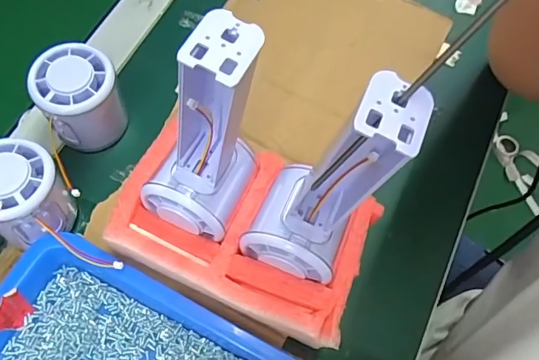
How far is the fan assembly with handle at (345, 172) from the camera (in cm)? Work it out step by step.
Endpoints: (404, 80), (276, 267)
Actual span ≈ 11.0 cm
Apparent span = sqrt((404 - 276)^2 + (267 - 80)^2) = 227 px
Focal length ≈ 450 px
Depth = focal length * actual span / apparent span = 450 * 11.0 / 227 = 21.8 cm
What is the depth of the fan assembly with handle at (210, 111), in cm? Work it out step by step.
Endpoints: (239, 20), (184, 230)
Actual span ≈ 11.0 cm
Apparent span = sqrt((239 - 184)^2 + (230 - 20)^2) = 217 px
Depth = focal length * actual span / apparent span = 450 * 11.0 / 217 = 22.8 cm
